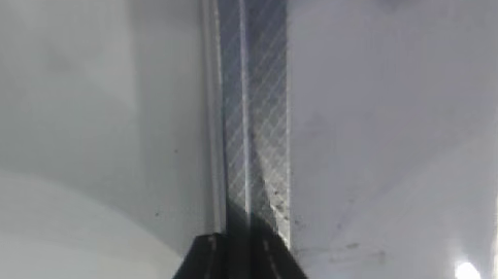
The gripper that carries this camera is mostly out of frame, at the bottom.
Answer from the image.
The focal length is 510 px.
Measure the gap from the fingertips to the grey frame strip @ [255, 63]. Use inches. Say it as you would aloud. two inches
